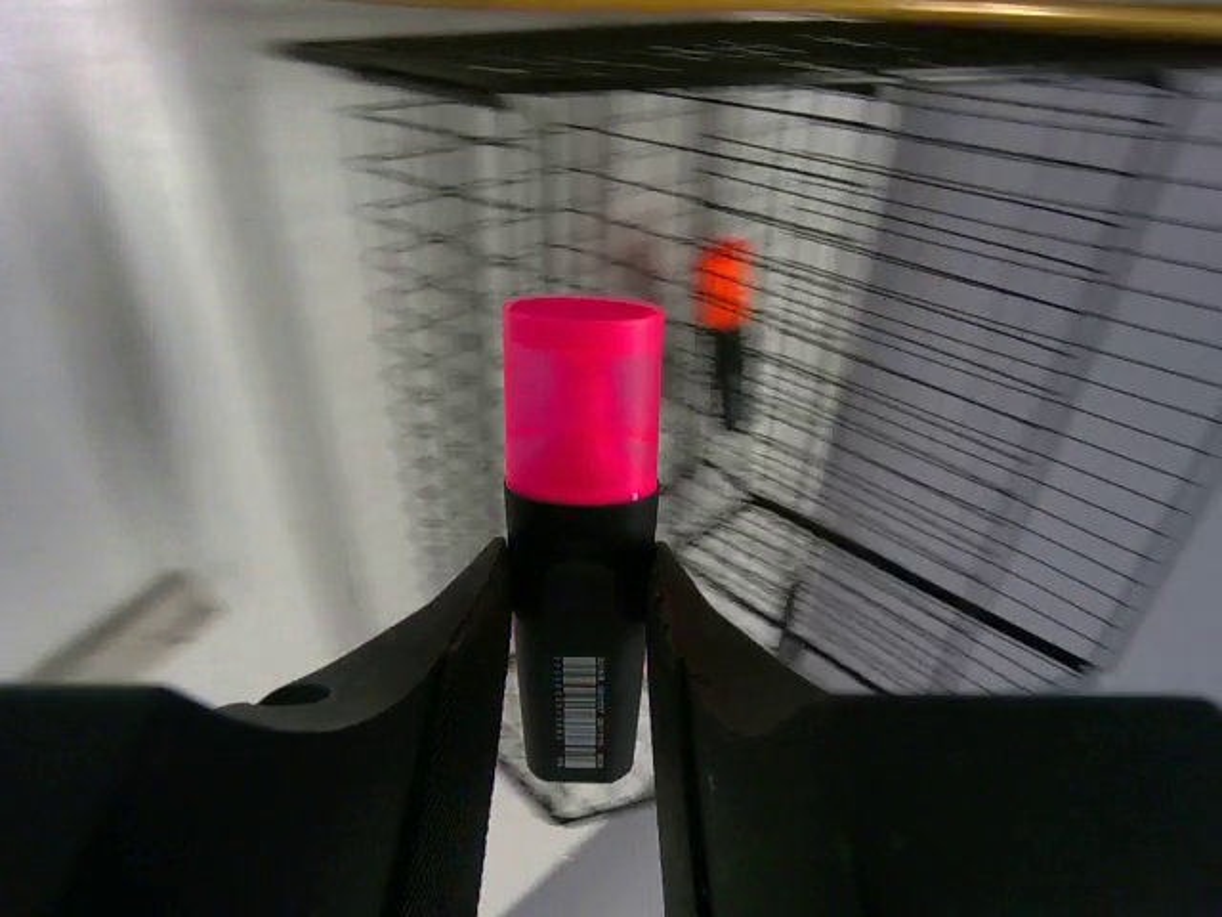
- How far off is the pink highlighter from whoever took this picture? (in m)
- 0.115 metres.
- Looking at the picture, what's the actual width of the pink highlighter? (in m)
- 0.026 metres.
